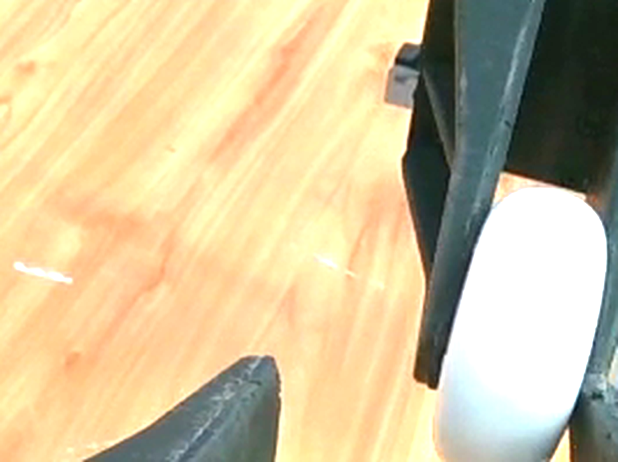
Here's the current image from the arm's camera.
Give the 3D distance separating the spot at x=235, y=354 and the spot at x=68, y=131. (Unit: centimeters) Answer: 15 cm
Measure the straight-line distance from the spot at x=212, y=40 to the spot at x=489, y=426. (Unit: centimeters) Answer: 48 cm
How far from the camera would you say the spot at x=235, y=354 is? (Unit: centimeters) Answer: 44 cm
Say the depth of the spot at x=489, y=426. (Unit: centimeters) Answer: 13 cm
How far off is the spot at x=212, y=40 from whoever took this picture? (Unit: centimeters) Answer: 58 cm
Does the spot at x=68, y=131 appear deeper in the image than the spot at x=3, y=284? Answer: Yes
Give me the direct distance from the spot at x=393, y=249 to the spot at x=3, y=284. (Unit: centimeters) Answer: 20 cm
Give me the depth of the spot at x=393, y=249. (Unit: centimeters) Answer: 51 cm
